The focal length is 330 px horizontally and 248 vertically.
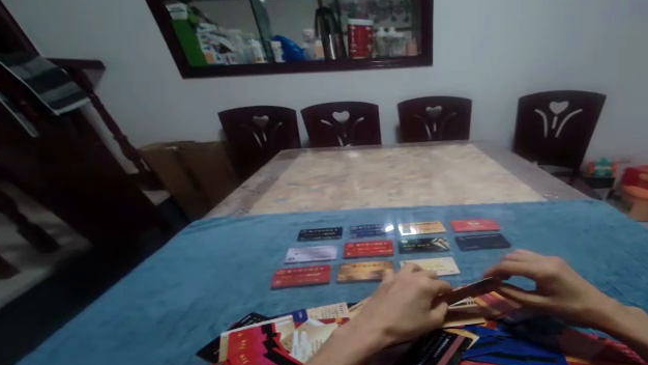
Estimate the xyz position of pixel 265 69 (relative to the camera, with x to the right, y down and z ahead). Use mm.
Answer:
(-272, -743, 1999)

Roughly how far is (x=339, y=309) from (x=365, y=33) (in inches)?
72.57

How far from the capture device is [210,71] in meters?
2.051

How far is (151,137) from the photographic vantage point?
2.339 meters

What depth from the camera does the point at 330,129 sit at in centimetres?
195.8

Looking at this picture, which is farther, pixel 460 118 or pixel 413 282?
pixel 460 118

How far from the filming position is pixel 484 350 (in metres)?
0.268

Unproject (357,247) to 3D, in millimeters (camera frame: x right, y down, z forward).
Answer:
(57, 150, 556)

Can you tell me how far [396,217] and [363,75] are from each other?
1474 millimetres

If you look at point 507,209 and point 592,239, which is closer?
point 592,239

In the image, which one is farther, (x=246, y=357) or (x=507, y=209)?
(x=507, y=209)

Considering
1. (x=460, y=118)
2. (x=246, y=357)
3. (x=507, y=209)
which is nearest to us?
(x=246, y=357)

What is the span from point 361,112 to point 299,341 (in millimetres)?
1760

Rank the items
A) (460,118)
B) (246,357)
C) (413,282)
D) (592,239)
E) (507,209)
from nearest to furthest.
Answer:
(413,282) < (246,357) < (592,239) < (507,209) < (460,118)

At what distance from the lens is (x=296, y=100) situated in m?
1.966

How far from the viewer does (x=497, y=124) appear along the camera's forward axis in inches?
70.91

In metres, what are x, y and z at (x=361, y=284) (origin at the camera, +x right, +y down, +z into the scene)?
(0.050, 0.195, 0.445)

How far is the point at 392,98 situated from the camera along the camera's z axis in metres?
1.895

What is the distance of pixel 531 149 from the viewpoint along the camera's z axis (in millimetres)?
1762

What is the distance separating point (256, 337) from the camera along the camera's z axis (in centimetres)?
36.9

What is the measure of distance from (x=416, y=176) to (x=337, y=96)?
1111mm

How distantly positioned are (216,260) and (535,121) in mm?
1830

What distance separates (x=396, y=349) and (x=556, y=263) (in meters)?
0.205
